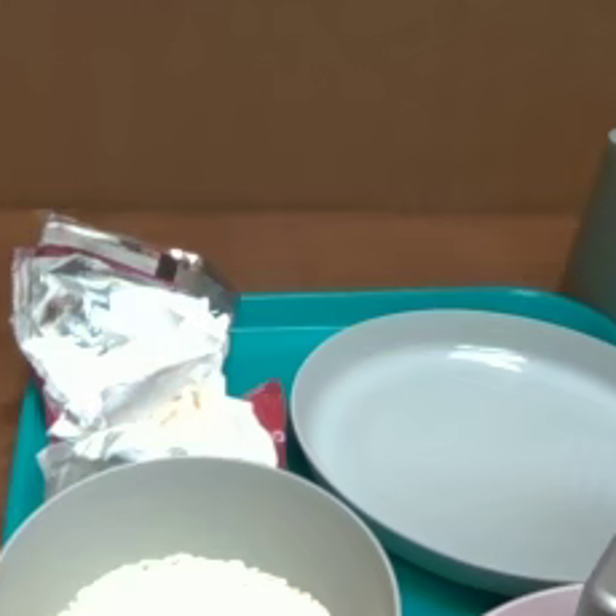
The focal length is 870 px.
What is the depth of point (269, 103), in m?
0.59
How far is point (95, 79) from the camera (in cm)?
58.0
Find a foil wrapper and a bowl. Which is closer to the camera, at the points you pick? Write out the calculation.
Foil wrapper: at (124, 306), depth ≈ 38.8 cm
Bowl: at (202, 507), depth ≈ 30.3 cm
Compare the depths: 30.3 < 38.8
Closer to the camera: bowl
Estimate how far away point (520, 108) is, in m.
0.60
